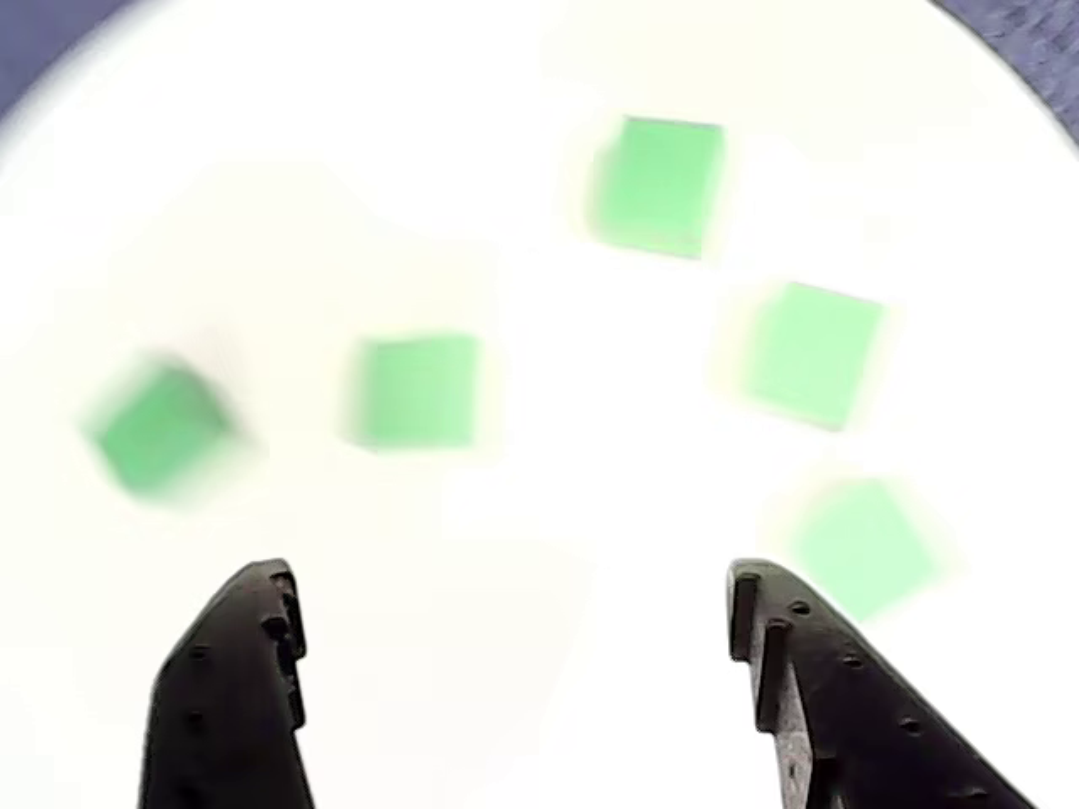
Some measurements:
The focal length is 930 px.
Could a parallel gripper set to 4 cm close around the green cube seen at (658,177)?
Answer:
Yes.
